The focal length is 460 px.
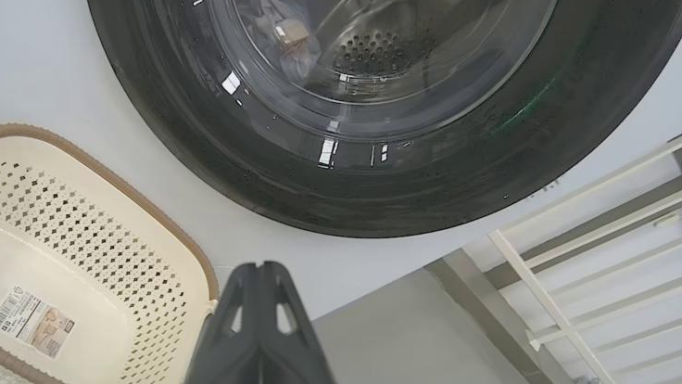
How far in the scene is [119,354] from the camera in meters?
0.47

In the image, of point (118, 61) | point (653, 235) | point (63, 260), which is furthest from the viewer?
point (653, 235)

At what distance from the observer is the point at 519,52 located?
402 mm

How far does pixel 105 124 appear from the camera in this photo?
44.1 centimetres

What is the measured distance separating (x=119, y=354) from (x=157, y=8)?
37.0 centimetres

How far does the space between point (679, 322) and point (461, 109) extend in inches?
61.74

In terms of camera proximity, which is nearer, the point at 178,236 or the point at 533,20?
the point at 533,20

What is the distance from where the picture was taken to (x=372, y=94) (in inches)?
17.65

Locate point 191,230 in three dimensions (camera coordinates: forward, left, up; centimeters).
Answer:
(51.9, 17.9, -4.7)

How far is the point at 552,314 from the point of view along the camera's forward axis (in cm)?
159.2

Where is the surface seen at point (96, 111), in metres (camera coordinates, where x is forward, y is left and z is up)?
(0.433, 0.251, 0.082)

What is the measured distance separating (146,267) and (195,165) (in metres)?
0.16

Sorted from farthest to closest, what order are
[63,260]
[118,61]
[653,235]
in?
[653,235] → [63,260] → [118,61]

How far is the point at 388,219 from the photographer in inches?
17.70

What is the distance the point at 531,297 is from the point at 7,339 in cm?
158.9

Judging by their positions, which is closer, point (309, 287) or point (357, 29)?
point (357, 29)

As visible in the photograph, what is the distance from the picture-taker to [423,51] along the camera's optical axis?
0.43m

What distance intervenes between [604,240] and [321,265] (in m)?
1.25

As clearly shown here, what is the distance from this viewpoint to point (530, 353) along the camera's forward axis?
5.308 feet

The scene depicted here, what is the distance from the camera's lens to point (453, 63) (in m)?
0.42

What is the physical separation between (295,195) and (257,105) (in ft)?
0.31

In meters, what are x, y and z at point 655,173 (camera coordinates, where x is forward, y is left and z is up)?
(1.416, -0.892, 0.050)

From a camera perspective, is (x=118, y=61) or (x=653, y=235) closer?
(x=118, y=61)
